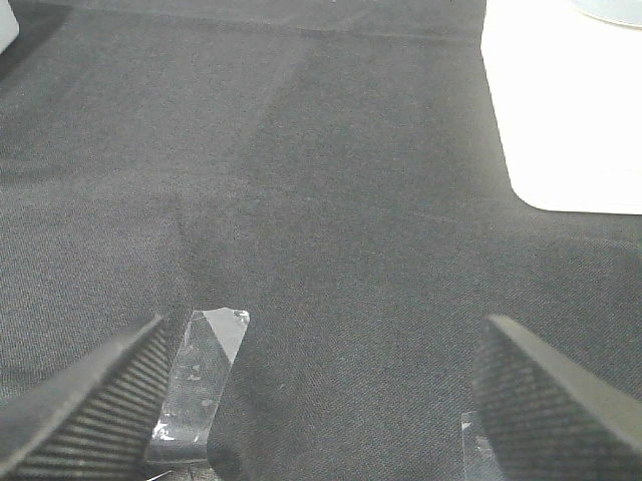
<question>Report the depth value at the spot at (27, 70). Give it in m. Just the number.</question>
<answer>0.571</answer>
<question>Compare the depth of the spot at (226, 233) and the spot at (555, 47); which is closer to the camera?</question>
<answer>spot at (555, 47)</answer>
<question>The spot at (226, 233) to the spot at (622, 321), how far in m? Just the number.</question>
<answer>0.306</answer>
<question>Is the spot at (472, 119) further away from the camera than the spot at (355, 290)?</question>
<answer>Yep</answer>
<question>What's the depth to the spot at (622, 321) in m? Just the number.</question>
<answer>0.365</answer>
